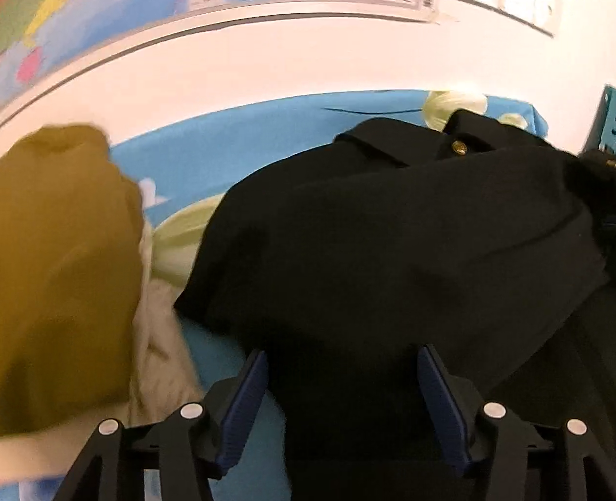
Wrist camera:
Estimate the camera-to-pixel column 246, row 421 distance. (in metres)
0.084 m
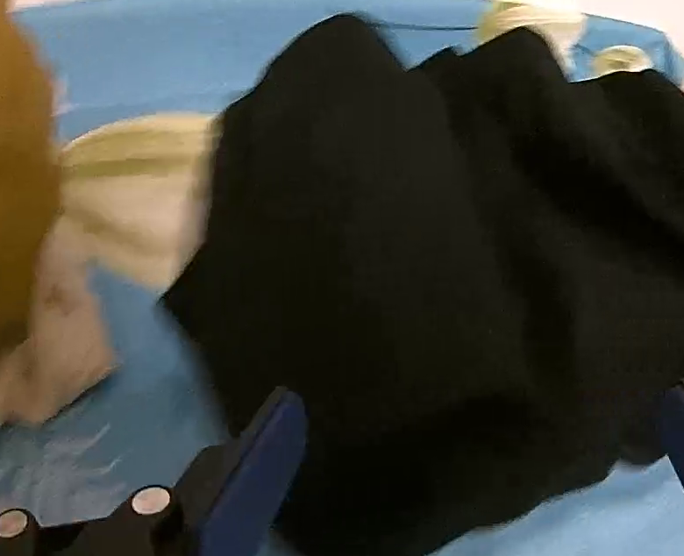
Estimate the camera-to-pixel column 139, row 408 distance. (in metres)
0.163 m
